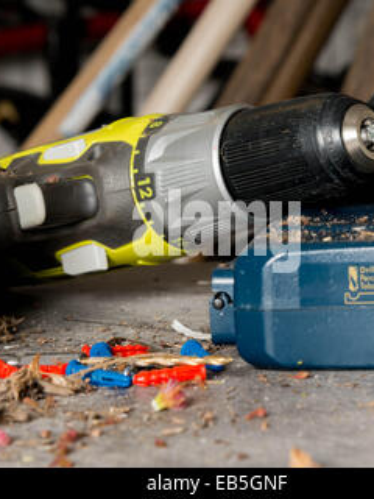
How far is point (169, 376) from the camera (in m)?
0.543
